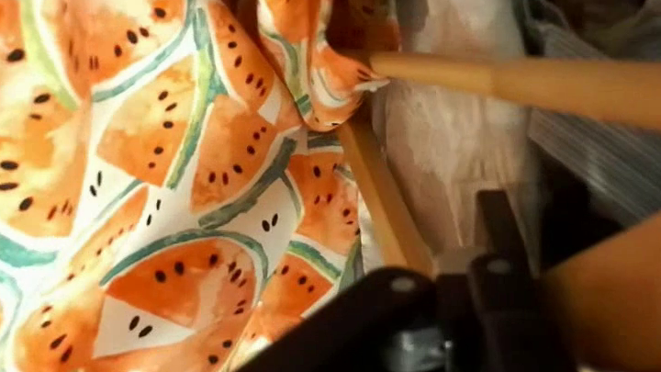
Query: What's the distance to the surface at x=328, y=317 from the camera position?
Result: Approx. 11.1 cm.
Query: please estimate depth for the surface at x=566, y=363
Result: Approx. 8.9 cm.
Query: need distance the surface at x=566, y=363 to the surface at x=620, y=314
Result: Approx. 2.0 cm.
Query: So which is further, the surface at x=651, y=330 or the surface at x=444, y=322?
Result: The surface at x=444, y=322.
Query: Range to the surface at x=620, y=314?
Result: Approx. 10.3 cm.
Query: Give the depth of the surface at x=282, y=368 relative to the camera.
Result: Approx. 9.9 cm.
